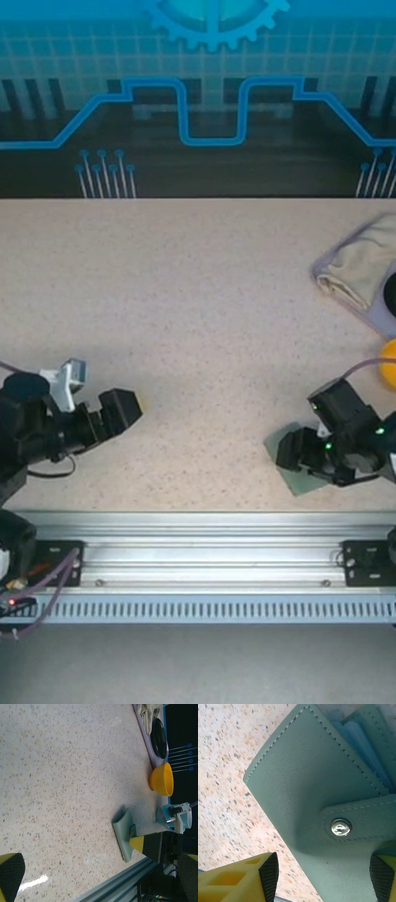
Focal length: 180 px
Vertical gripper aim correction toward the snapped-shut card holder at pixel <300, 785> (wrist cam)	Up
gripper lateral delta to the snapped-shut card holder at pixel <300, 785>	Left 1.3 centimetres
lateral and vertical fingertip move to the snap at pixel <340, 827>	Right 0.7 centimetres and up 2.2 centimetres
